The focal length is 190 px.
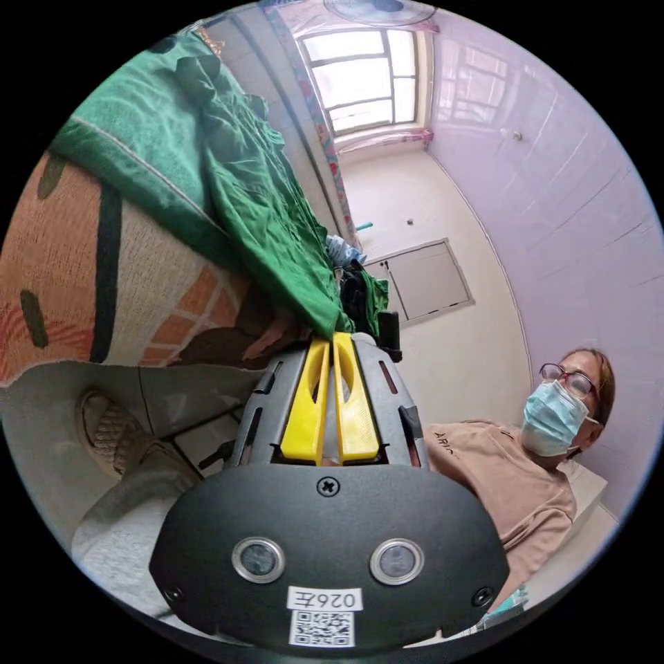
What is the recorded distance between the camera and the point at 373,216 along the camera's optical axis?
131.90 inches

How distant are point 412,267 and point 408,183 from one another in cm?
205.6

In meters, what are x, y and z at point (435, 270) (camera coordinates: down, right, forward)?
(-1.223, 1.834, 3.107)

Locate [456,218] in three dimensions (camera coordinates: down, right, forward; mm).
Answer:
(-2414, 2487, 3017)

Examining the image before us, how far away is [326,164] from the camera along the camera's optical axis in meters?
1.443

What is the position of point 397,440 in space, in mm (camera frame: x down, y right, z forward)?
(38, 23, 64)

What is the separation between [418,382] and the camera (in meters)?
3.068

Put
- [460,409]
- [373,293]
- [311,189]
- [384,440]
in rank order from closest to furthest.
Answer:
[384,440] → [373,293] → [311,189] → [460,409]

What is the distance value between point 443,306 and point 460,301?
358 mm

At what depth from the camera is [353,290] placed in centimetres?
114.0

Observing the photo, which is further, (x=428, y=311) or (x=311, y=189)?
(x=428, y=311)

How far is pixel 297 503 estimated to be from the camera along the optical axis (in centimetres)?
4.1

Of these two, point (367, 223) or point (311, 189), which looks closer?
point (311, 189)

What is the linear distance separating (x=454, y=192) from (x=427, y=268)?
2.140 meters

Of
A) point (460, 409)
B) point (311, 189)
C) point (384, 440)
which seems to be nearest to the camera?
point (384, 440)

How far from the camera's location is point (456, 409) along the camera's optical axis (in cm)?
287.4

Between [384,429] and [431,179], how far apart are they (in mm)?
5147

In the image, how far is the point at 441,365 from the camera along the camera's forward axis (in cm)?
299.9

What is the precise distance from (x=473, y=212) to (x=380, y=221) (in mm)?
2058

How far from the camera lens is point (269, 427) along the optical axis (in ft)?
0.221

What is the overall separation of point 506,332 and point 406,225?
2789 millimetres

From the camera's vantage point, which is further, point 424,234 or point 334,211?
point 424,234

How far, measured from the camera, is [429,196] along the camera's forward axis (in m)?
3.135
